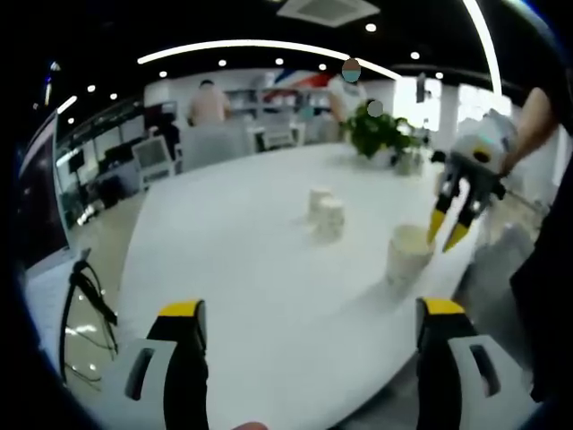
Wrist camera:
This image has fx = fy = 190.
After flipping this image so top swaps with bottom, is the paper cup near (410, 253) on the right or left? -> Right
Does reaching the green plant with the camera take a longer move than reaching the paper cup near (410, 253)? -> Yes
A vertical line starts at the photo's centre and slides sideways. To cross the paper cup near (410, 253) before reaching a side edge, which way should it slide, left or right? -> Right
